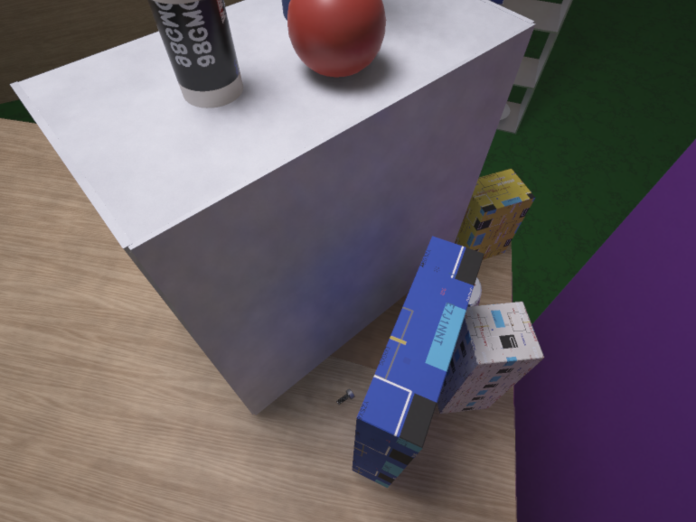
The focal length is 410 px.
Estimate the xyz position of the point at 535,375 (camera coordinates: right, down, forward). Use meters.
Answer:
(0.548, 0.335, 1.195)

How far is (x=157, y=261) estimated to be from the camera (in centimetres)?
27.5

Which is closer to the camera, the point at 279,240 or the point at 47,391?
the point at 279,240

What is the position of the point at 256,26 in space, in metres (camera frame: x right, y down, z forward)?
(-0.090, -0.231, 0.404)

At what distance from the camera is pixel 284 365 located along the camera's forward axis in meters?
0.550

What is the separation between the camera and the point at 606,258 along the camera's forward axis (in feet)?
2.979

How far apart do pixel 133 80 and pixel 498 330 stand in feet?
1.416

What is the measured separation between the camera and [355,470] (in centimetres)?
54.3

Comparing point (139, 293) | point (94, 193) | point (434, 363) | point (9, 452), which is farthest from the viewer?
point (139, 293)

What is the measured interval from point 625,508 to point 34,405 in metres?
0.972

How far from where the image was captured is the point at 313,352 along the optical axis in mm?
594

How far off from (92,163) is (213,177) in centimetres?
9.1

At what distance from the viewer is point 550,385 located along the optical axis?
108.0cm

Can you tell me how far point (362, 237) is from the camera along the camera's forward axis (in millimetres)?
459

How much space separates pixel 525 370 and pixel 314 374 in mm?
313

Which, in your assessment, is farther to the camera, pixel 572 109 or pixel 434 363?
pixel 572 109

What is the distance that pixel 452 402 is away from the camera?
0.555 meters
